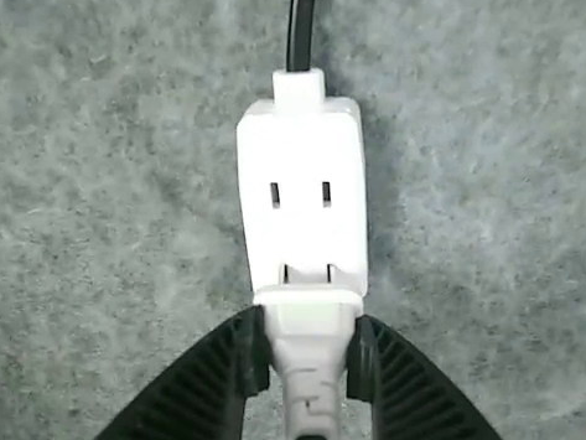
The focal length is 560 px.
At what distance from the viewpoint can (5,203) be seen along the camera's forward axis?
164mm

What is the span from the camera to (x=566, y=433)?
0.177 meters

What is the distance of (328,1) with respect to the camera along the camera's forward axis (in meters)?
0.131

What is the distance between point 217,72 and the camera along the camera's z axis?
0.141 meters

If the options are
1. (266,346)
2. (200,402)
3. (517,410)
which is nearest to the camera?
(200,402)

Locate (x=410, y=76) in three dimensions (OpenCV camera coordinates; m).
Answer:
(0.029, -0.035, 0.135)

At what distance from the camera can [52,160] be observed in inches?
6.17

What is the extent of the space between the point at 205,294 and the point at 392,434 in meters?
0.090

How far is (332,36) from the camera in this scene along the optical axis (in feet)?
0.438

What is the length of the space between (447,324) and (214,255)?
0.072m

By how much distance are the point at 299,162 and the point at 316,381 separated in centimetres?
4.8

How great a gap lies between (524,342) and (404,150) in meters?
0.072

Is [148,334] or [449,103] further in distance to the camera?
[148,334]

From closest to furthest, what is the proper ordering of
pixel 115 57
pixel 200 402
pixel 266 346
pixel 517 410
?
pixel 200 402
pixel 266 346
pixel 115 57
pixel 517 410

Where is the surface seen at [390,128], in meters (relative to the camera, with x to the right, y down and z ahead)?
(0.025, -0.023, 0.141)

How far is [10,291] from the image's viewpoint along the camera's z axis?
17.7 cm

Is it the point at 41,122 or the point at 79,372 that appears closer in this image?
the point at 41,122

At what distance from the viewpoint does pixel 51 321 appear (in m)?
0.180

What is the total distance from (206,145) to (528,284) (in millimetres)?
97

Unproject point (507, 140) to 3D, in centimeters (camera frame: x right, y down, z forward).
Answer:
(5.4, -2.0, 13.8)

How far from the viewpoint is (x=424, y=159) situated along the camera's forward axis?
14.3 cm

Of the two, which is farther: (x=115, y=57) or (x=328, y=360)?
(x=115, y=57)
